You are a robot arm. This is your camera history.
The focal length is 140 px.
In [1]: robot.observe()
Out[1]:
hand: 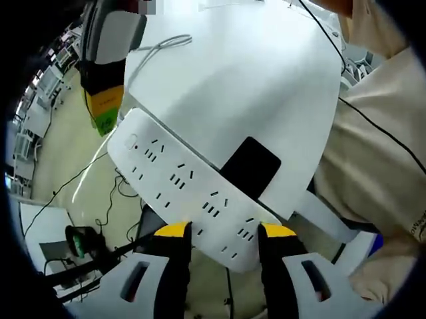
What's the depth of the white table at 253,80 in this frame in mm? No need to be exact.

184 millimetres

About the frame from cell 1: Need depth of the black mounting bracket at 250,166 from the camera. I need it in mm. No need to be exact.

149 millimetres

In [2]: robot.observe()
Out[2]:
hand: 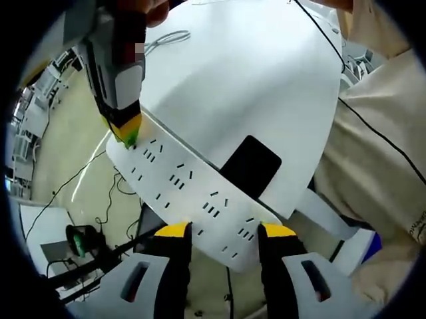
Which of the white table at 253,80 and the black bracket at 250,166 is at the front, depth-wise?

The black bracket

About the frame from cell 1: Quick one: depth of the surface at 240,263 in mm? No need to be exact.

113 millimetres

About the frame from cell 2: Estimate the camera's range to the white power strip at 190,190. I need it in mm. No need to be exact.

127 millimetres

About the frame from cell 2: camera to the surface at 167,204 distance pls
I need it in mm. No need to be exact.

125 millimetres

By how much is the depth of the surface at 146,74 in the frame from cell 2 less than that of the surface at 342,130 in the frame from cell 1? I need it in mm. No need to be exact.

64 millimetres

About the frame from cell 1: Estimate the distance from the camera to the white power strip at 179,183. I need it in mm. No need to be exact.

129 millimetres

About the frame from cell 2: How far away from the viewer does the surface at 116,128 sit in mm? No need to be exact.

90 millimetres

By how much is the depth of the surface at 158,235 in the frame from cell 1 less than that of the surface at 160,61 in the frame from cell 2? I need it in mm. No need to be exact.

104 millimetres

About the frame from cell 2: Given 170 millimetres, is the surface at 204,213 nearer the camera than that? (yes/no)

Yes

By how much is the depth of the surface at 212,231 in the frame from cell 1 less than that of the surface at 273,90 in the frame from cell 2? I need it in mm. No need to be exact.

55 millimetres

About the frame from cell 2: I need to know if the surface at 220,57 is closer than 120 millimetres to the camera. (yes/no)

No

